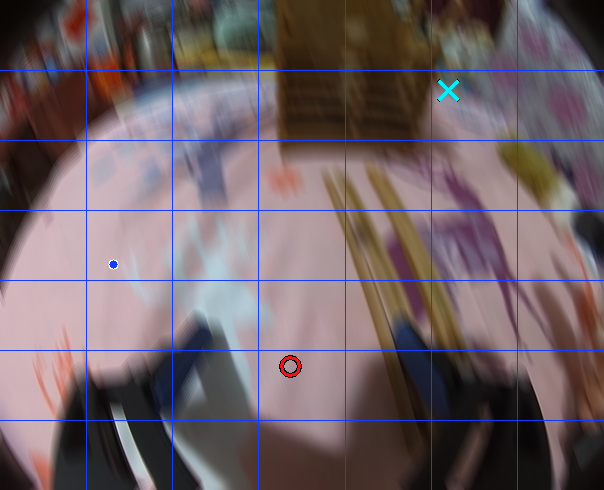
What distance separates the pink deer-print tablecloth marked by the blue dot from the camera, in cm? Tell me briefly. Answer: Maybe 12.8 centimetres.
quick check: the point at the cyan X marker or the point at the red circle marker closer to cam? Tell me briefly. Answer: I'd say the point at the red circle marker.
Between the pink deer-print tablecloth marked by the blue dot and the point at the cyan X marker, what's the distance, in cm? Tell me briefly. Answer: 71.0 centimetres or so.
